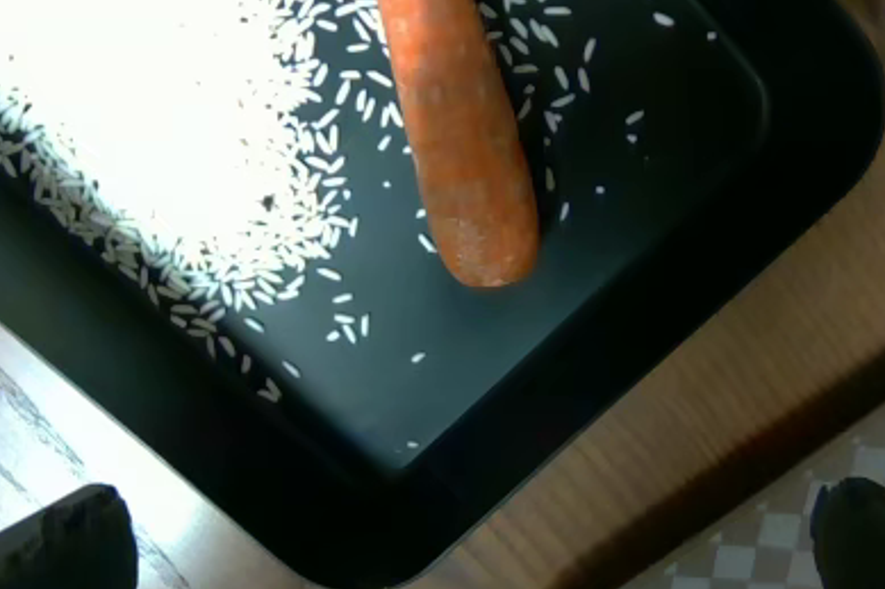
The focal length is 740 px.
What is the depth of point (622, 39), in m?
0.199
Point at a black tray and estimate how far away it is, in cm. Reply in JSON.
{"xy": [356, 512], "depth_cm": 21.6}
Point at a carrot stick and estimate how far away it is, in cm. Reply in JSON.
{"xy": [460, 130], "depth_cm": 18.0}
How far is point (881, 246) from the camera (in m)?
0.218
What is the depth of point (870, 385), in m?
0.228
